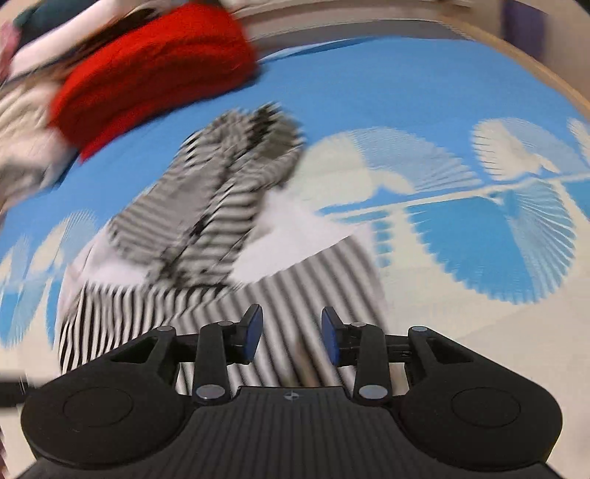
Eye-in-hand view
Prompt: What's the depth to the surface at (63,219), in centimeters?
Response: About 47.0 centimeters

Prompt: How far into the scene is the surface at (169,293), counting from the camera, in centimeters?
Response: About 29.3 centimeters

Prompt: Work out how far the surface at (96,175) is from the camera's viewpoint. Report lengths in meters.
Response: About 0.524 meters

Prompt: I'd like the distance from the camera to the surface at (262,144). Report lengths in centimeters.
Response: About 35.7 centimeters

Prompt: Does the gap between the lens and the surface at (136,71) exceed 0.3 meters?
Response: Yes

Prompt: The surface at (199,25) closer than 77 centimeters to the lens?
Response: Yes

